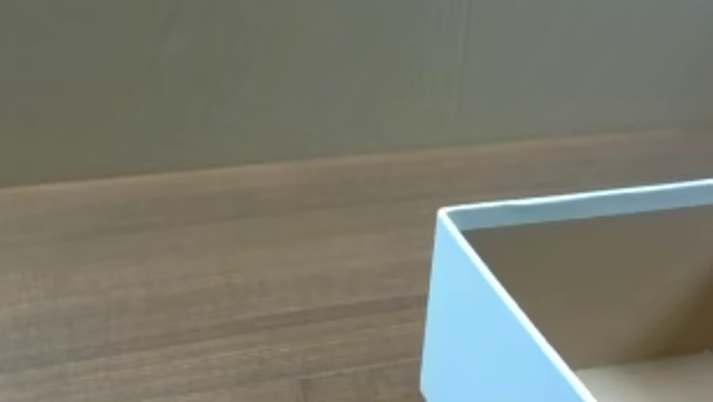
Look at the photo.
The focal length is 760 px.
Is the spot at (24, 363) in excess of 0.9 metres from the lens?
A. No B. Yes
A
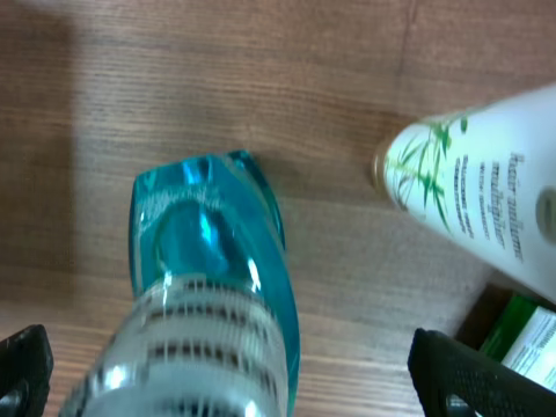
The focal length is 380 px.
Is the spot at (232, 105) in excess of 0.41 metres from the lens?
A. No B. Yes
A
